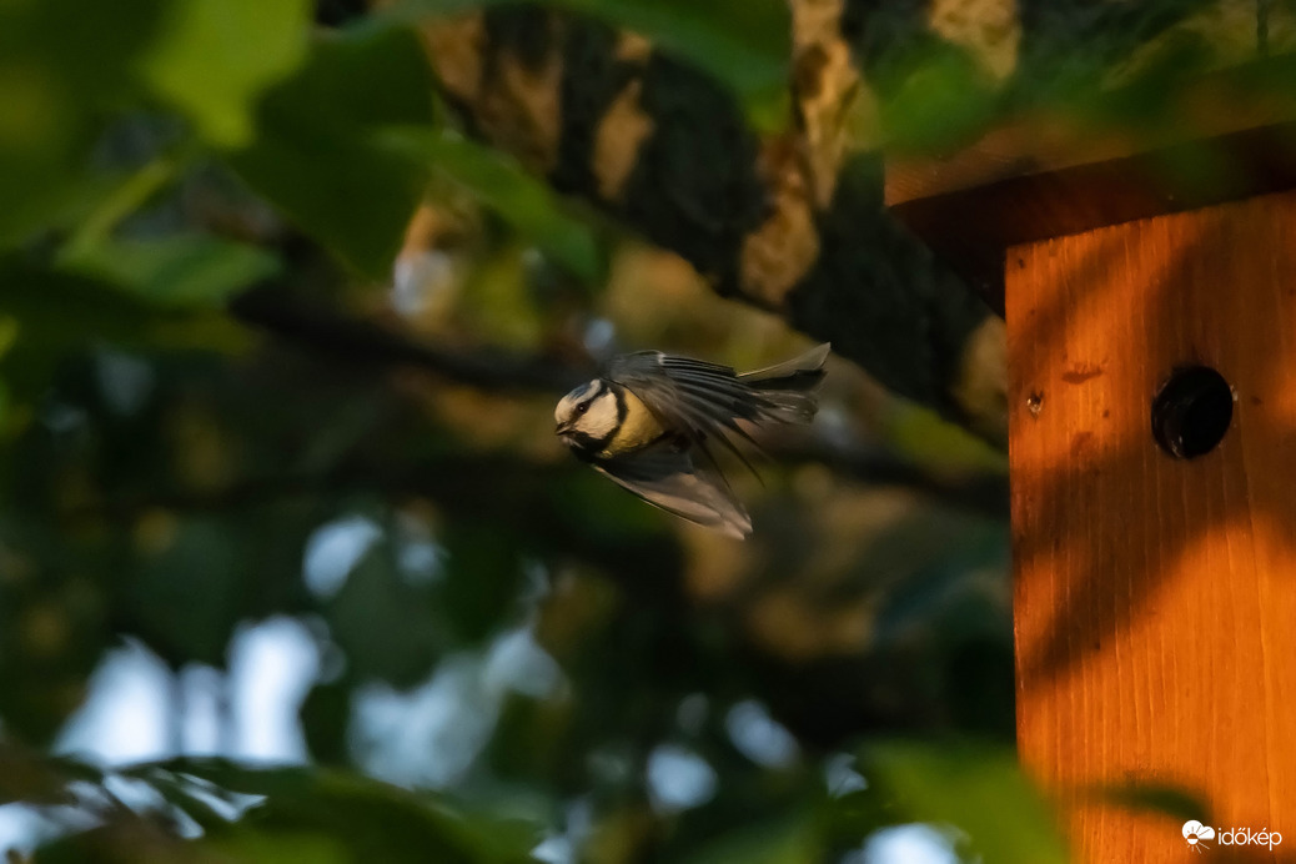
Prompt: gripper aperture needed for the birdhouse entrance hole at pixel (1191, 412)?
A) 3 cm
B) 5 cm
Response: A

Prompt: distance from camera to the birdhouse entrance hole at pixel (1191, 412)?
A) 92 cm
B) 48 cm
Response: A

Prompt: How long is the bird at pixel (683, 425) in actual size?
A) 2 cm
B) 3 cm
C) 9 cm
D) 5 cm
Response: C

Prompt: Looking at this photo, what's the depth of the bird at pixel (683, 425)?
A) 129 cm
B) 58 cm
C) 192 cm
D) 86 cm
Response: D

